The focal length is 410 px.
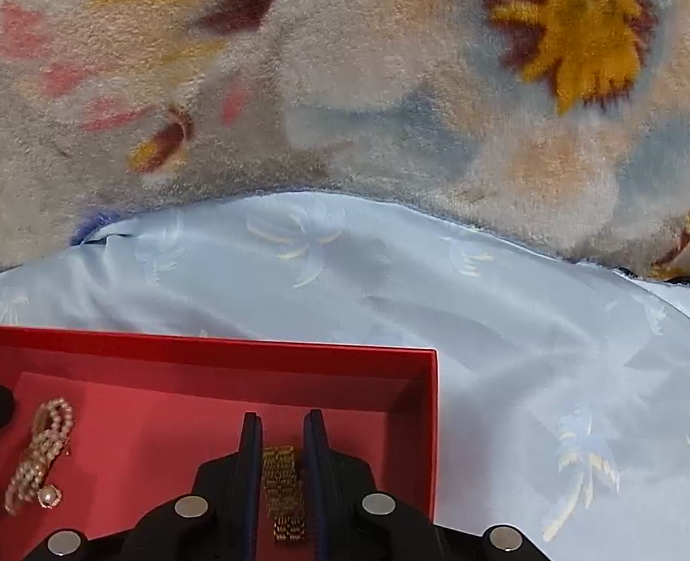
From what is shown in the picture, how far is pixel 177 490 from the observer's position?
148mm

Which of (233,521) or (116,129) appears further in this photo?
(116,129)

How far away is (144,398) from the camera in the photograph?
0.586 feet

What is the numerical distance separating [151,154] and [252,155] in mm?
55

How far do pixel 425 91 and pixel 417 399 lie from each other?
12.2cm

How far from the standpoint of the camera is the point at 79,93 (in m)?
0.16

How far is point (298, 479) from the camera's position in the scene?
13.8cm

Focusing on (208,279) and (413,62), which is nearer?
(413,62)

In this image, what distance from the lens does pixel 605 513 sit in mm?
124

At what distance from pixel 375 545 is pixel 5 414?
0.15 metres

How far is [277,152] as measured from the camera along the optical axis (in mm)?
191

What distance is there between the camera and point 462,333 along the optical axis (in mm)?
171

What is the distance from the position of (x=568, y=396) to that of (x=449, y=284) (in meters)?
0.07

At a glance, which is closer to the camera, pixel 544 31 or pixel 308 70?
pixel 544 31

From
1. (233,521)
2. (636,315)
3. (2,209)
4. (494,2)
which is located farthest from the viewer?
(2,209)

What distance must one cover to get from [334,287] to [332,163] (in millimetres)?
60

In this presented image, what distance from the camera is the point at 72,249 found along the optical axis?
0.821ft

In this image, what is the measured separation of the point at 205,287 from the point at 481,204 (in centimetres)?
14.2

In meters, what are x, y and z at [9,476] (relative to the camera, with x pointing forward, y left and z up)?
(0.148, 0.178, -0.103)

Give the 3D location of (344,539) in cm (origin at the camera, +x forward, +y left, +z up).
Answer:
(6.4, -0.1, -4.6)

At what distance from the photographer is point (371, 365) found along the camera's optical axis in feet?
0.47

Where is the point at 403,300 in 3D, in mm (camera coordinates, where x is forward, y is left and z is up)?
(181, -26, -8)

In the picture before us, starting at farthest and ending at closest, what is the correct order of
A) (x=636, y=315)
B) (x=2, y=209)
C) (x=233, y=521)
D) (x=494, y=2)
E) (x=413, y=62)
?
(x=2, y=209) > (x=636, y=315) > (x=413, y=62) > (x=494, y=2) > (x=233, y=521)
